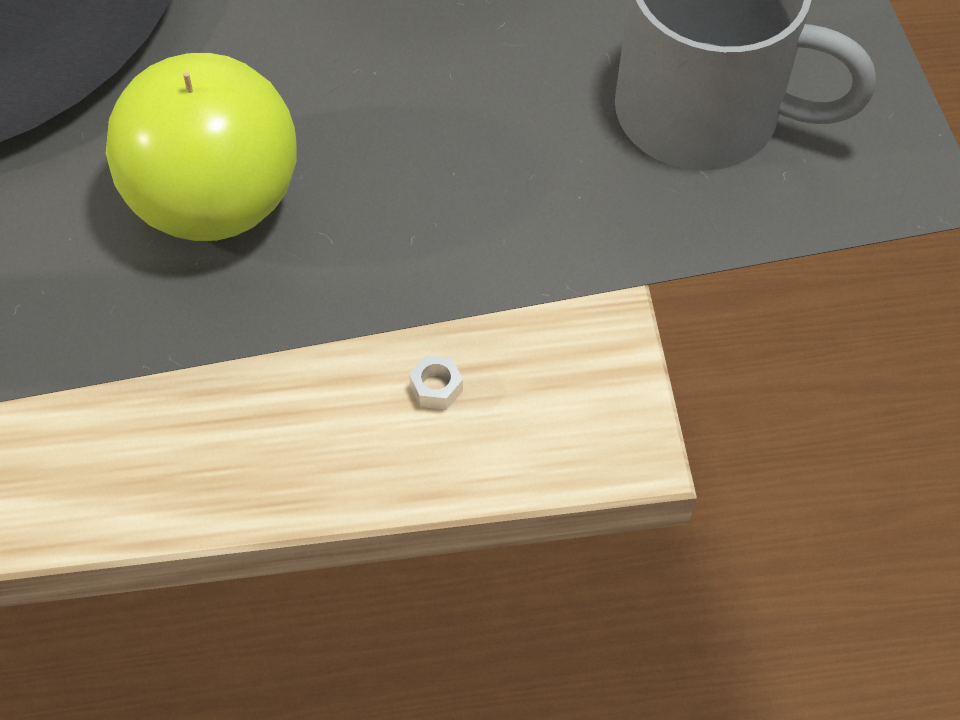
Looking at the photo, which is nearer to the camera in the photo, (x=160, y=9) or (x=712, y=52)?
(x=712, y=52)

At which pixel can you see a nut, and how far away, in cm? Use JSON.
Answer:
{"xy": [431, 370], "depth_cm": 65.1}

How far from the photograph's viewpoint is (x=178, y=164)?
0.630 meters

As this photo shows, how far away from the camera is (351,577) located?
5.149 feet

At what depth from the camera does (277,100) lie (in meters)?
0.657

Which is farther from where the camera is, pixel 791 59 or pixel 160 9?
pixel 160 9

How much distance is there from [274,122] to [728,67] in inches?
7.48

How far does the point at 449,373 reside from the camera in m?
0.647

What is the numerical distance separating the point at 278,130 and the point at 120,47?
122 millimetres

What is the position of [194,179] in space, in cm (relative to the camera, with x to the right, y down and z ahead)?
(-11.5, -7.3, 63.2)

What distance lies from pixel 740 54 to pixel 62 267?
303 mm

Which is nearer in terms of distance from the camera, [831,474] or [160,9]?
[160,9]

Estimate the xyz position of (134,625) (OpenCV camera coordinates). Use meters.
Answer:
(-0.340, 0.261, 1.540)

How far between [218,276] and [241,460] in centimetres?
9.0

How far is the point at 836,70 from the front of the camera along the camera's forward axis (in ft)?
2.438

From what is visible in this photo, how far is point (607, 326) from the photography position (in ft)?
2.196

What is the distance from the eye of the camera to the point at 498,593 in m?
1.563

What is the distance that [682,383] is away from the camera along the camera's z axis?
1.689 metres
